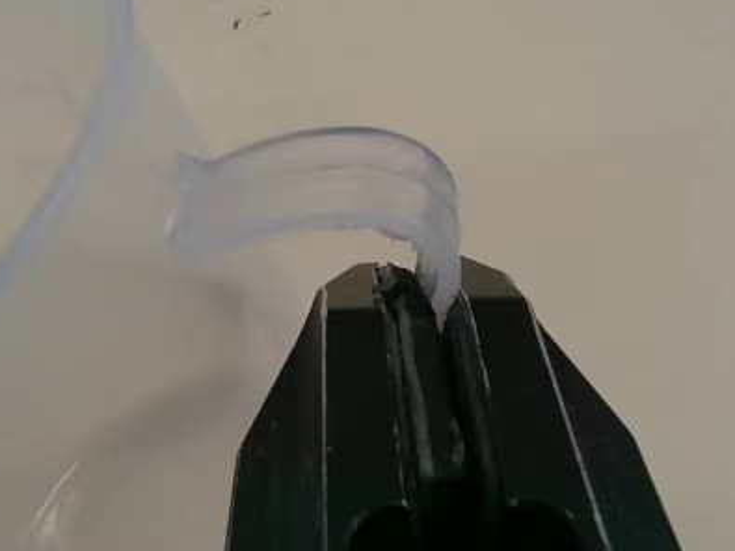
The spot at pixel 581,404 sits seven centimetres from the camera.
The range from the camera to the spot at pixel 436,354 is seven centimetres.
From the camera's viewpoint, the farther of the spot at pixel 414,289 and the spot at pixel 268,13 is the spot at pixel 268,13.
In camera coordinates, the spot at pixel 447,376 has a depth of seven centimetres.
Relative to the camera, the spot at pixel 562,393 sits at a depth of seven centimetres.
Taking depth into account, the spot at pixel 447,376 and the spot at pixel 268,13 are nineteen centimetres apart.
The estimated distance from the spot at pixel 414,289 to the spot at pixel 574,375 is two centimetres.
